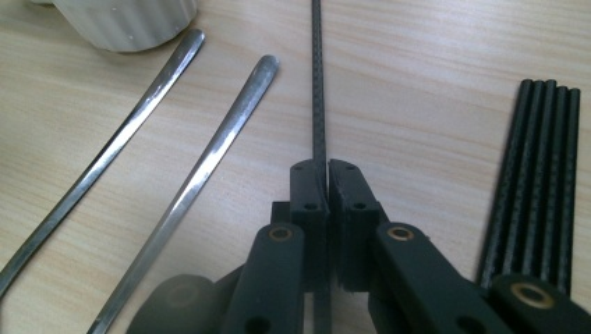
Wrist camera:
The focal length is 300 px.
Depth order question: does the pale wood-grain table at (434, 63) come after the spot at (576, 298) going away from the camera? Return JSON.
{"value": true}
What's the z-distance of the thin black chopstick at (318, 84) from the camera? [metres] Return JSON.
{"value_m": 0.138}
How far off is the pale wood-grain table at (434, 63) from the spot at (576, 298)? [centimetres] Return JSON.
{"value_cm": 10.5}
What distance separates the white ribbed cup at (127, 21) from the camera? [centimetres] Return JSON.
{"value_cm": 13.1}
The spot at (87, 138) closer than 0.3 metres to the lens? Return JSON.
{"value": true}
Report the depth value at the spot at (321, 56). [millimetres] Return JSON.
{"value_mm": 145}
